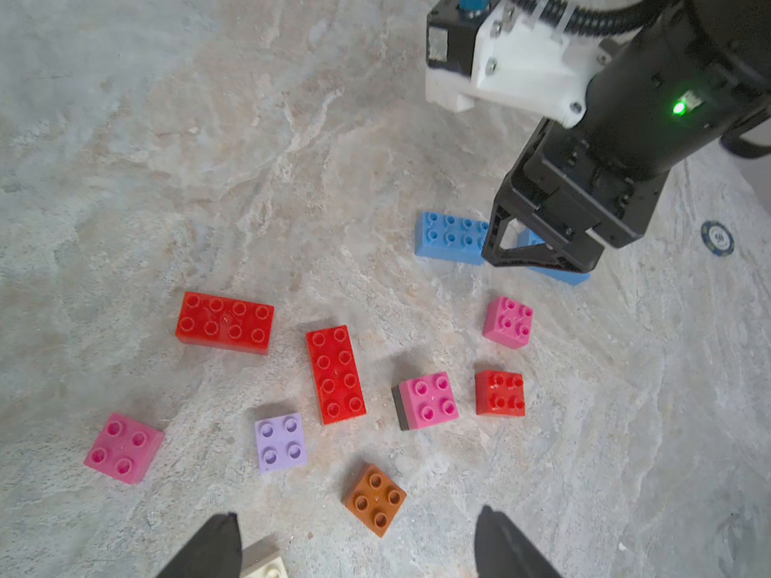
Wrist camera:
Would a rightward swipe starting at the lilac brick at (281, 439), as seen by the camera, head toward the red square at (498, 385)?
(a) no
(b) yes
(b)
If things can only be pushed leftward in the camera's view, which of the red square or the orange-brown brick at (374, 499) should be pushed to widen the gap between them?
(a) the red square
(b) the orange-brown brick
(b)
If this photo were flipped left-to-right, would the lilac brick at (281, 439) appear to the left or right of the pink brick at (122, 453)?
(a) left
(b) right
(a)
